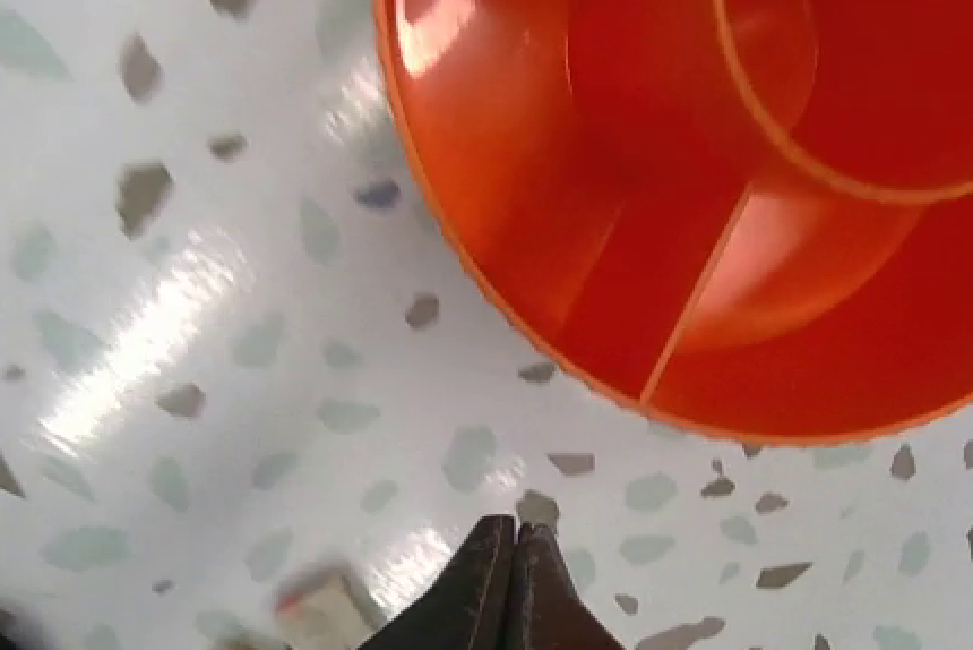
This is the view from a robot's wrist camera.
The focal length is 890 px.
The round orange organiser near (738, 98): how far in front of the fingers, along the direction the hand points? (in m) around 0.028 meters
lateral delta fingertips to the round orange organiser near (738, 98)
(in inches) 1.3 inches right
